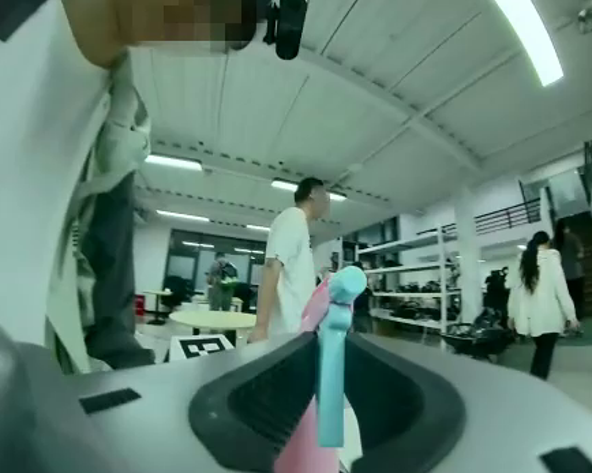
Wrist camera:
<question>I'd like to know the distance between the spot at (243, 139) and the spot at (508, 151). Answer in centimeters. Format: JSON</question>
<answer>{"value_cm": 332.3}</answer>
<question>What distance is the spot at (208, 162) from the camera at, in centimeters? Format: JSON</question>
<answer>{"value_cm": 262.7}</answer>
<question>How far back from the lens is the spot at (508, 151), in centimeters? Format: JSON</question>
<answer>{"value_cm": 166.3}</answer>
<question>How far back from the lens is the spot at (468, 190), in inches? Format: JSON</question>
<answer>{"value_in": 90.7}</answer>
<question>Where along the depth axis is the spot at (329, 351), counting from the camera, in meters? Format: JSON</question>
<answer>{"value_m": 0.093}</answer>
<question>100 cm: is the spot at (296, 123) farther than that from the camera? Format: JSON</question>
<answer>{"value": true}</answer>
